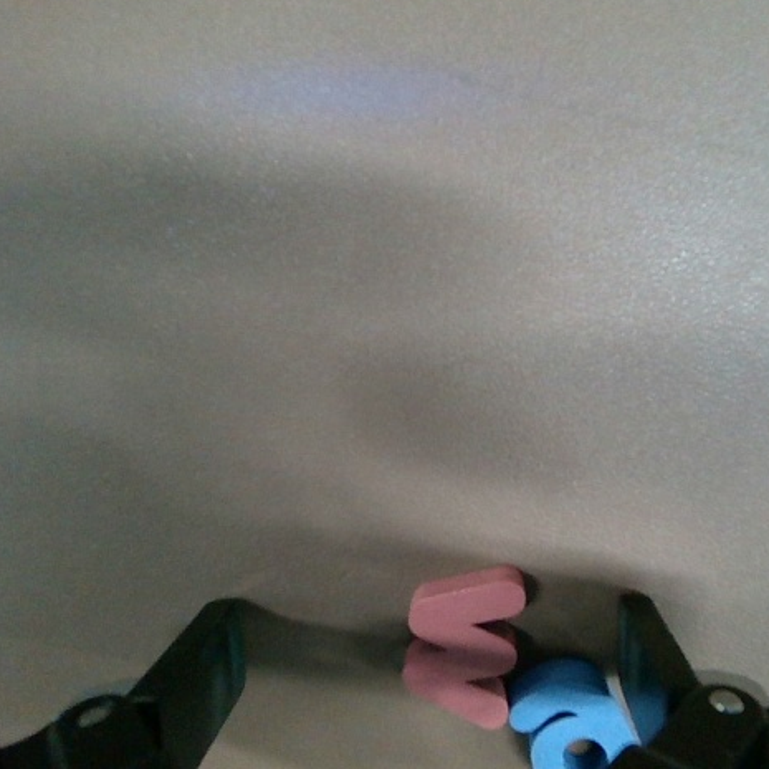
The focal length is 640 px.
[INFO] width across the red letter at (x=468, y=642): 2.3 centimeters.
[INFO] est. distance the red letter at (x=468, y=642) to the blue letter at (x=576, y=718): 2.9 centimeters.
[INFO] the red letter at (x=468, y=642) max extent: 3.3 centimeters.
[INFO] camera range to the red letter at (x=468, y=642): 13.9 centimeters.
